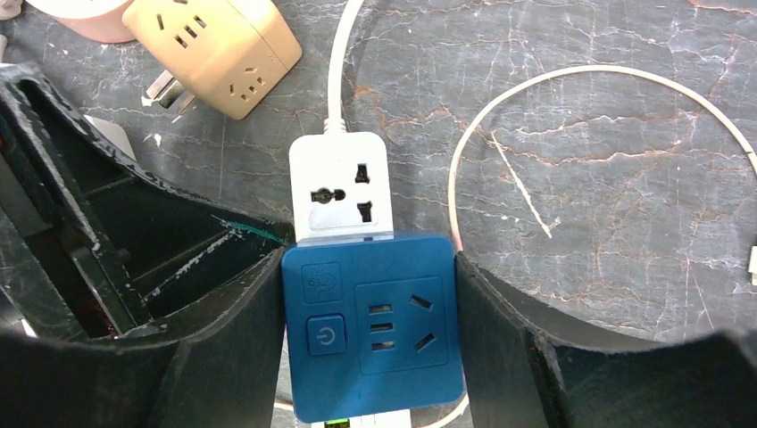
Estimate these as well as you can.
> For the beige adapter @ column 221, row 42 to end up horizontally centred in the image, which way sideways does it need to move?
right
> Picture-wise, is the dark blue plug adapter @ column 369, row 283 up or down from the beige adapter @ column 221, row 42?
down
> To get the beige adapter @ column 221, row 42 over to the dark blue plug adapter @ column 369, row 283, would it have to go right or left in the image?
right
